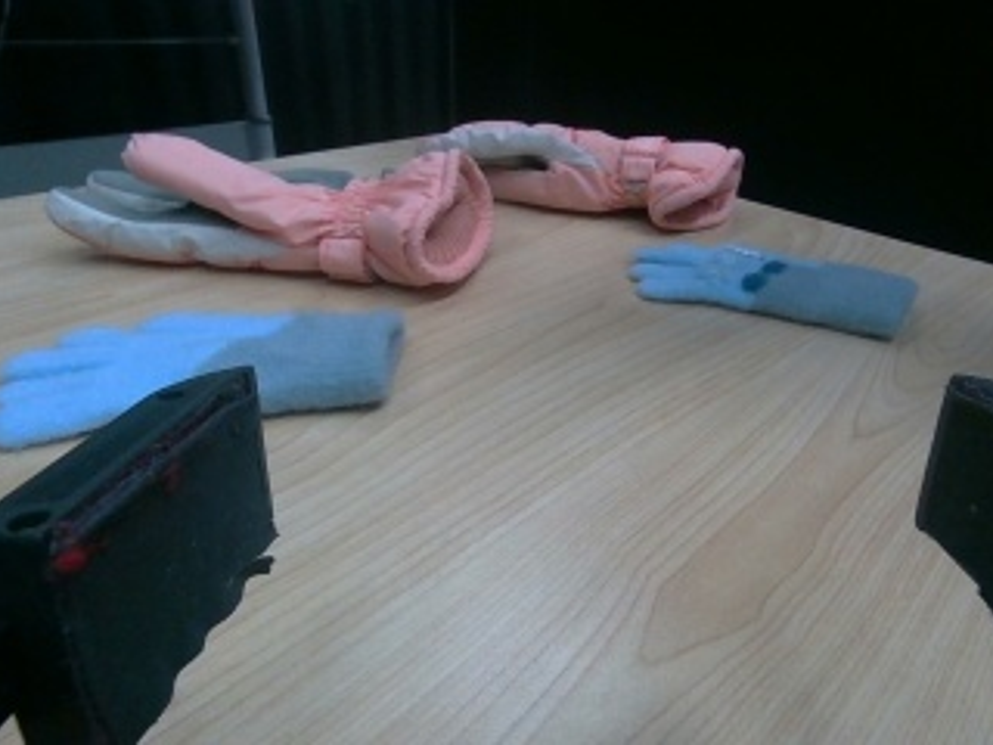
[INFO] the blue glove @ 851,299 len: 132mm
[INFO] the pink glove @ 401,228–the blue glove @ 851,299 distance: 206mm
